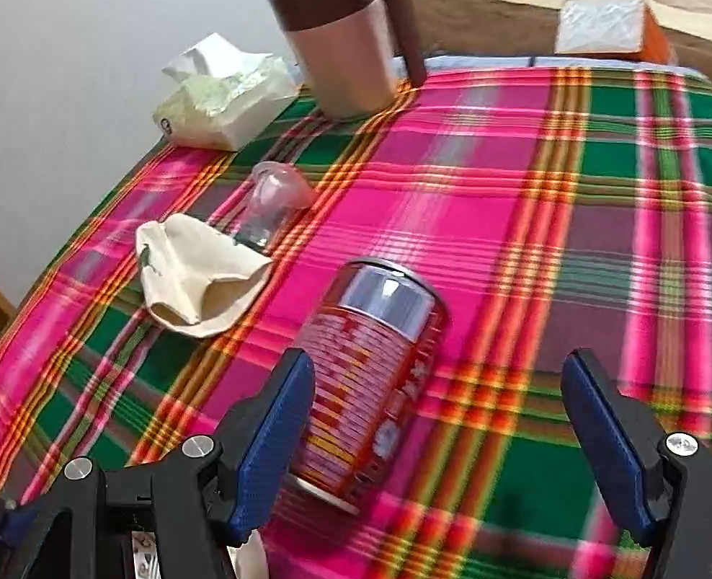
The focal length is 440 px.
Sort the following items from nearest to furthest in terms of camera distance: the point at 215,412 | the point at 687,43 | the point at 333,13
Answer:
the point at 215,412, the point at 333,13, the point at 687,43

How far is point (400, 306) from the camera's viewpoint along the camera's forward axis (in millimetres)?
152

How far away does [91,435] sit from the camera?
0.224m

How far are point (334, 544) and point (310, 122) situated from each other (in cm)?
33.1

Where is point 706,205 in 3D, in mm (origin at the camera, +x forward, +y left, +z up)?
(176, -181, 41)

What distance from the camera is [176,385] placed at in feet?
0.740

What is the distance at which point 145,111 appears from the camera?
111.7 cm

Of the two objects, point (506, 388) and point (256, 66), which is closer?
point (506, 388)

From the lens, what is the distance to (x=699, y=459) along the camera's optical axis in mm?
60

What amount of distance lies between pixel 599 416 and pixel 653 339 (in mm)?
95

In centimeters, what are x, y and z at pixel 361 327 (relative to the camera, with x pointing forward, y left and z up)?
(14.8, -0.2, -1.3)

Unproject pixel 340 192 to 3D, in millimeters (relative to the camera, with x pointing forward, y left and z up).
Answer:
(285, 11, 62)

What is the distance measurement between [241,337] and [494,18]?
58.2 cm

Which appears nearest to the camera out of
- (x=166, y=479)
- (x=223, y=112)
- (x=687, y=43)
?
(x=166, y=479)

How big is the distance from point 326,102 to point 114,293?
229 millimetres

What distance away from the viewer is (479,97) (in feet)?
1.011

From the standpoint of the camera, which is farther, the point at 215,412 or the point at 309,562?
the point at 215,412

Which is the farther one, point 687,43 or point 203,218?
point 687,43

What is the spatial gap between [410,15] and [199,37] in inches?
43.92

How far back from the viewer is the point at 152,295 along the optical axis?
0.210m

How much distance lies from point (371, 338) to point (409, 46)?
239 mm

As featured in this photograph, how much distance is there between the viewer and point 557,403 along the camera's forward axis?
5.98 inches

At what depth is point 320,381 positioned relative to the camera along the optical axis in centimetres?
14.1
